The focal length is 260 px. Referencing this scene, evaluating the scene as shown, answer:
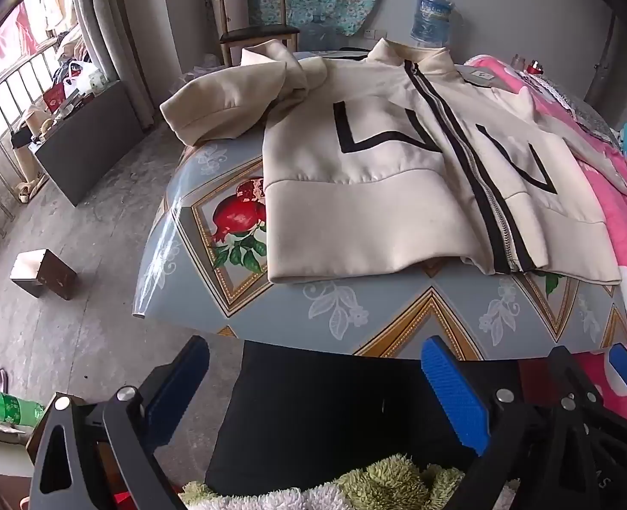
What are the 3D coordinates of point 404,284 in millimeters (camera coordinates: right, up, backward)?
(65, -21, -181)

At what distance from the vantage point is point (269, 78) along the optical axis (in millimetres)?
243

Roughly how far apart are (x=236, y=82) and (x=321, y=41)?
1.74m

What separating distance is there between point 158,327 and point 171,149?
88.0 cm

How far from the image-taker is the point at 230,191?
0.24 m

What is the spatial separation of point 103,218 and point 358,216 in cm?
116.9

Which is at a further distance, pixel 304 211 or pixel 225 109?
pixel 225 109

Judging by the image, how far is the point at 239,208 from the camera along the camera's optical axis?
226 millimetres

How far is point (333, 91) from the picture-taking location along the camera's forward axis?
0.31 m

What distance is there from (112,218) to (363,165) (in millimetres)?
1111

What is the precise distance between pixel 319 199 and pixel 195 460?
70.7 cm

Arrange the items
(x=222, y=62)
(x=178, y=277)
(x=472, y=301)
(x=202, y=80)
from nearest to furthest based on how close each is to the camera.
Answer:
(x=472, y=301) < (x=178, y=277) < (x=202, y=80) < (x=222, y=62)

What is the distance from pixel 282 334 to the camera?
0.17 m

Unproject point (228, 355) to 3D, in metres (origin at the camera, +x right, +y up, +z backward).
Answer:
(-0.224, -0.262, -0.630)

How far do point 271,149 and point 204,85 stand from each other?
0.392 ft

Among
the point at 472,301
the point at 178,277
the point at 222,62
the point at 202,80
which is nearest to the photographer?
the point at 472,301

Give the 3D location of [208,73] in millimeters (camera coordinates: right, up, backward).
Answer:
(-629, 1112, -1226)

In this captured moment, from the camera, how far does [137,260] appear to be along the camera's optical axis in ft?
2.52

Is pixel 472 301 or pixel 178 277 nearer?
pixel 472 301

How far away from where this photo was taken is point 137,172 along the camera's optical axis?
101.1 cm

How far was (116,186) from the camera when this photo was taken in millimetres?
975

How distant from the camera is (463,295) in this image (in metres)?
0.17
